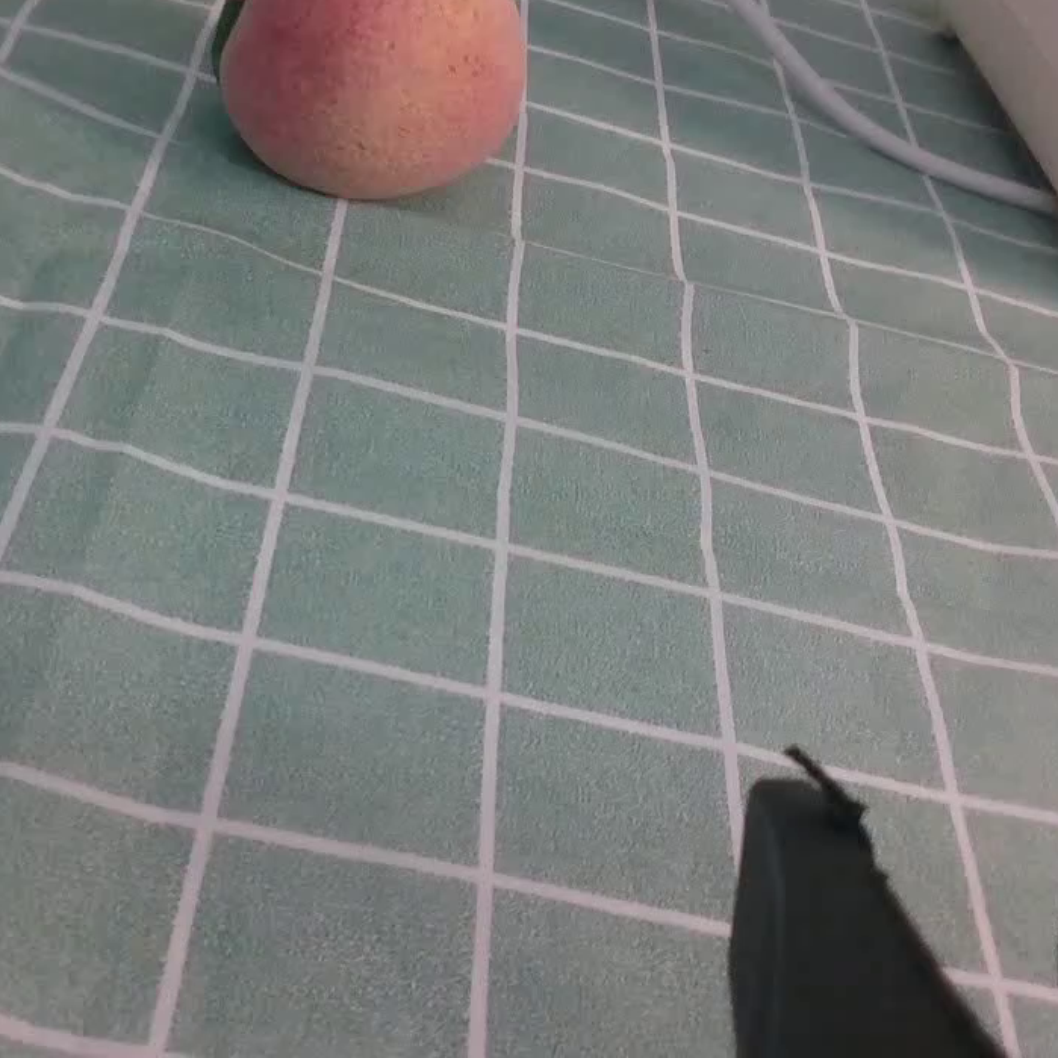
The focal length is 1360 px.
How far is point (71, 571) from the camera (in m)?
0.228
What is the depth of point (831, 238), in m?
0.418
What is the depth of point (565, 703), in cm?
24.9
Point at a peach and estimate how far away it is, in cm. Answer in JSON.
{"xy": [371, 61], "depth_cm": 29.9}
